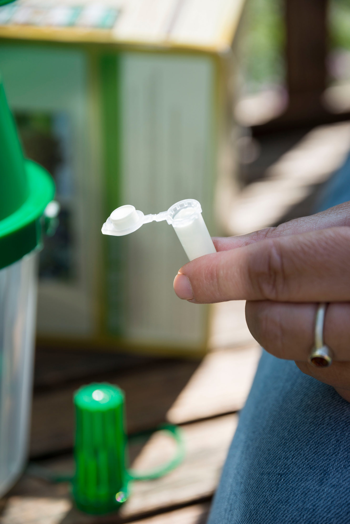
[request] Estimate the physical length of the silver ring at pixel x=319, y=347 from the picture. Give it in inches.
[reply] 0.8in
[request] Please, the length of the green plastic cylinder (inches)?
[reply] 2.4in
[request] How far do you reckon the green plastic cylinder at pixel x=100, y=448 is from the silver ring at pixel x=319, y=347 (inches)?
[reply] 6.2in
[request] Which has the larger distance to the camera, the white plastic vial at pixel x=174, y=217 or the green plastic cylinder?
[reply] the green plastic cylinder
[request] Tell me how far into the scene the silver ring at pixel x=319, y=347 sits, measured from the camera. Give it in inches.
[reply] 10.1in
